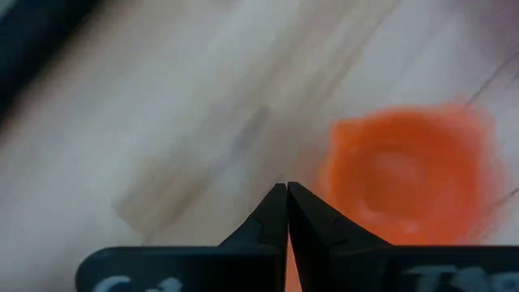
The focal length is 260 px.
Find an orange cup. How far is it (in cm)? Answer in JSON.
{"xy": [402, 175], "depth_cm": 12.8}
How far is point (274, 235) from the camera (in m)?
0.06
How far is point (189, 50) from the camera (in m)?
0.13
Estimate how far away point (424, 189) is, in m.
0.13
